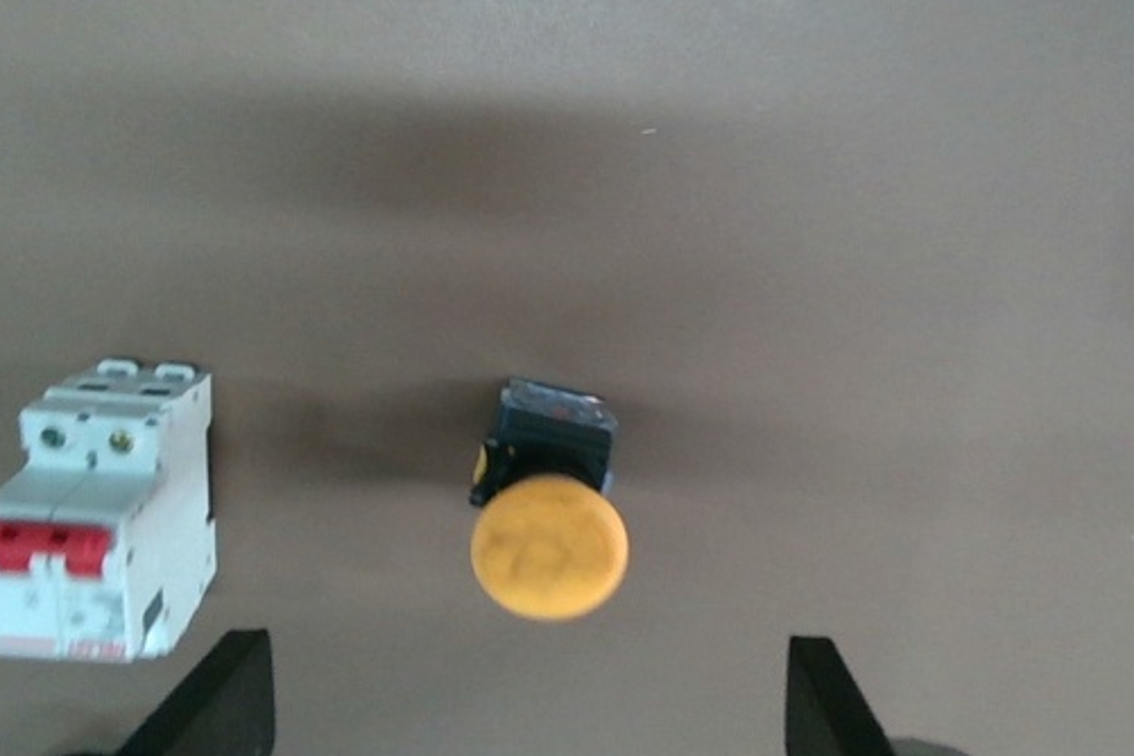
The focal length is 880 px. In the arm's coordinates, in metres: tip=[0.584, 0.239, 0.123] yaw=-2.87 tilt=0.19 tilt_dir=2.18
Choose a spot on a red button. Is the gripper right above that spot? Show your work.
Red button: at (10, 539)
Going straight down, the gripper lands at: (536, 523)
Offset right in the picture ≈ -0.128 m
Offset up in the picture ≈ -0.001 m
Picture right, in the arm's axes = (cos(yaw), sin(yaw)) = (cos(-2.87), sin(-2.87)) = (-0.963, -0.268)
Picture up, in the arm's axes = (-sin(yaw), cos(yaw)) = (0.268, -0.963)
Move = offset right * picture right + offset up * picture up = -0.128 * (-0.963, -0.268) + (-0.001) * (0.268, -0.963) = (0.123, 0.035) m
Goal = tip + move = (0.584, 0.239) + (0.123, 0.035) = (0.707, 0.274) m
Distance to move = sqrt(0.123^2 + 0.035^2) = 0.128 m
Lined up (within 0.02 m)? 0.128 >= 0.02, so no
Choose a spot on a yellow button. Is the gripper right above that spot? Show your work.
Yellow button: at (548, 546)
Going straight down, the gripper lands at: (536, 523)
Offset right in the picture ≈ 0.003 m
Offset up in the picture ≈ -0.006 m
Picture right, in the arm's axes = (cos(yaw), sin(yaw)) = (cos(-2.87), sin(-2.87)) = (-0.963, -0.268)
Picture up, in the arm's axes = (-sin(yaw), cos(yaw)) = (0.268, -0.963)
Move = offset right * picture right + offset up * picture up = 0.003 * (-0.963, -0.268) + (-0.006) * (0.268, -0.963) = (-0.004, 0.005) m
Goal = tip + move = (0.584, 0.239) + (-0.004, 0.005) = (0.580, 0.244) m
Distance to move = sqrt((-0.004)^2 + 0.005^2) = 0.006 m
Lined up (within 0.02 m)? 0.006 < 0.02, so yes
